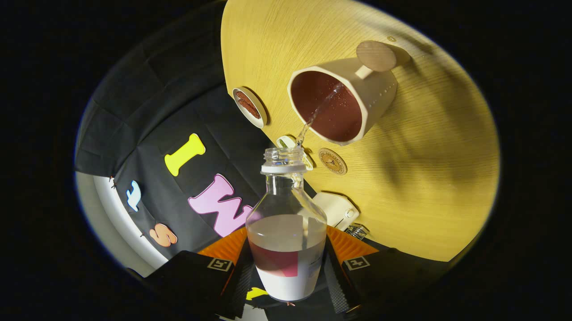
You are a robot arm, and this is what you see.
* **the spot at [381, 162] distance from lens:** 25.4 cm
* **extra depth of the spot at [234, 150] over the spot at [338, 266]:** 68.8 cm
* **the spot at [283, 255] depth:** 8.2 cm
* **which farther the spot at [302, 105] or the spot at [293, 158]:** the spot at [302, 105]
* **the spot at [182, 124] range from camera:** 73.3 cm
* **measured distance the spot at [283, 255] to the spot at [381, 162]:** 26.7 cm
